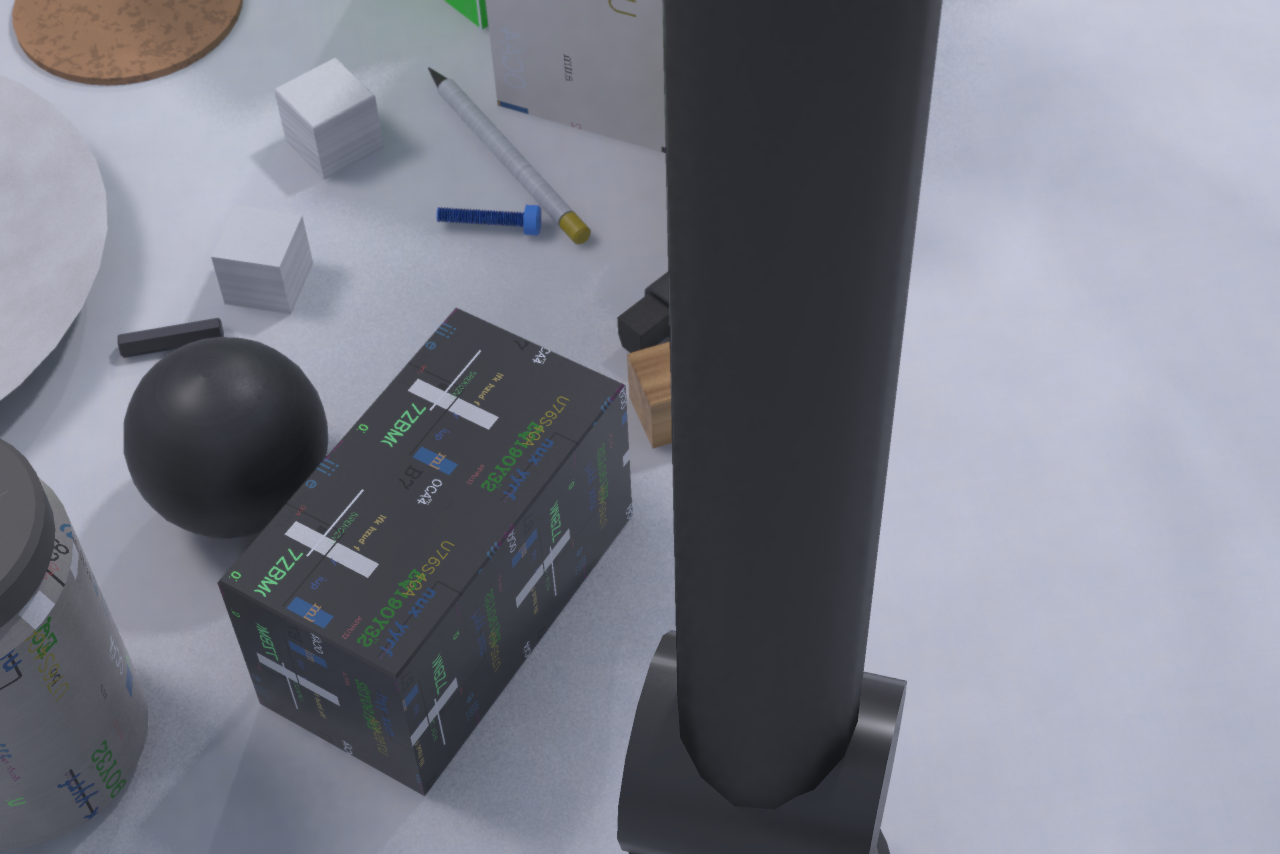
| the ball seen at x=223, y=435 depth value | 634 millimeters |
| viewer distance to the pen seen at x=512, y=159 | 779 millimeters |
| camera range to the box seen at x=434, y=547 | 591 millimeters |
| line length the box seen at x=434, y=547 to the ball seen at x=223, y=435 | 89 millimeters |
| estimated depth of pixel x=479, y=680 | 621 millimeters |
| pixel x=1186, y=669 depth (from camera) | 641 millimeters |
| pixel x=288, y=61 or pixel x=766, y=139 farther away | pixel x=288, y=61 |
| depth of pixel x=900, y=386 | 715 millimeters |
